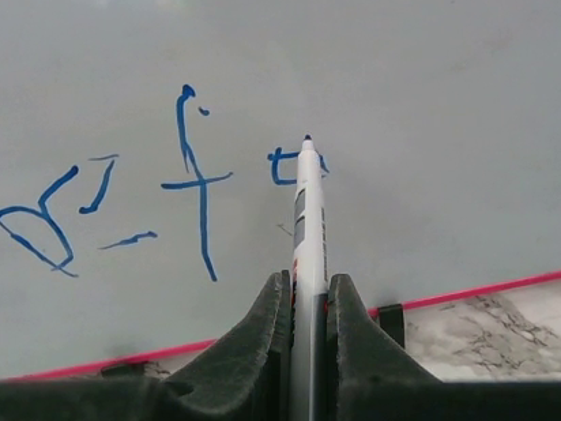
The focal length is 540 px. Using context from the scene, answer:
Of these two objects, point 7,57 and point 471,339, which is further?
point 471,339

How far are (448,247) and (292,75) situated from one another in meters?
0.119

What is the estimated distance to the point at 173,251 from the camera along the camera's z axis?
0.244 metres

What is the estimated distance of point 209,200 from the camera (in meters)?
0.228

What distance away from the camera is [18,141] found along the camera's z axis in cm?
20.6

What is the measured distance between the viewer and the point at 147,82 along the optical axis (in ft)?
0.635

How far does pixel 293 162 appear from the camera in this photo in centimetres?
21.8

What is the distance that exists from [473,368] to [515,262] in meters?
0.063

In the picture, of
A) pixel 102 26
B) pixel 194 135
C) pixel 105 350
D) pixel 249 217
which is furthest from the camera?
pixel 105 350

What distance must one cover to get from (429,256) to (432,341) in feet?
0.195

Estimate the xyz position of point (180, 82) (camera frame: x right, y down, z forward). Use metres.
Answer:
(-0.035, -0.045, 0.194)

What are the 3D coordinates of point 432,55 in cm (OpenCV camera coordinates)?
(5.6, -5.7, 19.2)

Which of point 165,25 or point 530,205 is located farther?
point 530,205

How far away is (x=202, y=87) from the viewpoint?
0.196 metres

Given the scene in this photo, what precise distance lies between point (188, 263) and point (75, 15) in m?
0.114

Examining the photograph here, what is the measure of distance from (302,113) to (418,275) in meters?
0.111

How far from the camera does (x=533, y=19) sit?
0.607 feet

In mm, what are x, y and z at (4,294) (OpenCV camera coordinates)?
(-123, 38, 253)

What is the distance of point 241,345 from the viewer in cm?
10.0

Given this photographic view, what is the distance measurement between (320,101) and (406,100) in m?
0.033

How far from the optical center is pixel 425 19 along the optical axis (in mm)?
183

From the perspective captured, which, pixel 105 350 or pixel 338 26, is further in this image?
pixel 105 350

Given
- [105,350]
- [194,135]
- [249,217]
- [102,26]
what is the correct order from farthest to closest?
[105,350]
[249,217]
[194,135]
[102,26]
